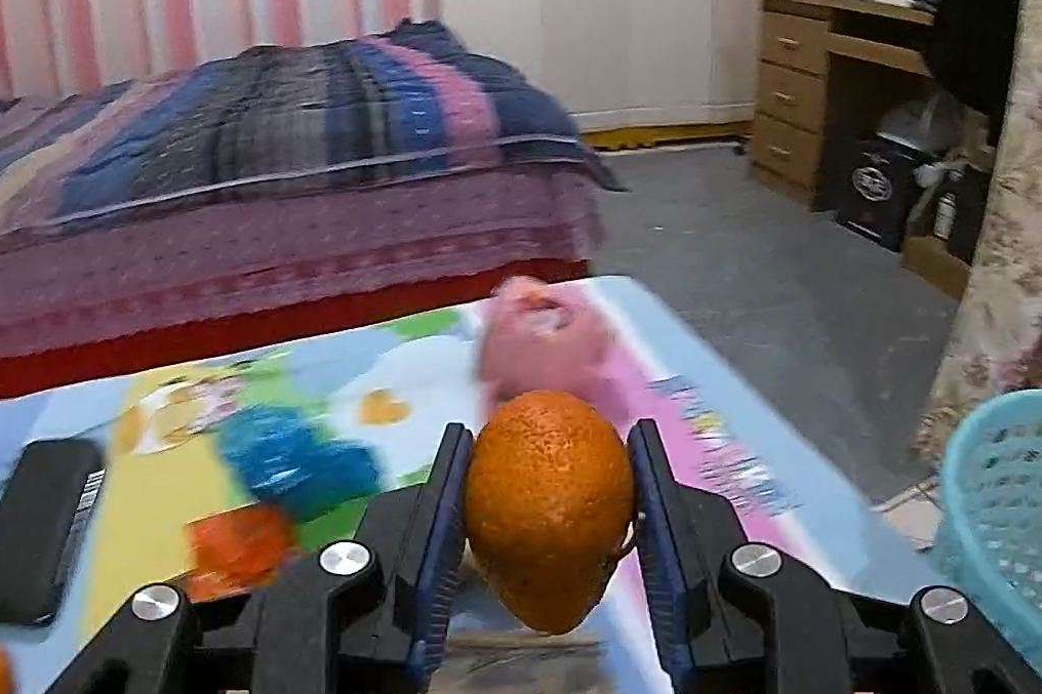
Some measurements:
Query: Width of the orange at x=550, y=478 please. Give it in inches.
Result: The orange at x=550, y=478: about 1.1 in.
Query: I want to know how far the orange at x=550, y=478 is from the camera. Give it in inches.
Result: Estimated at 3.8 in.
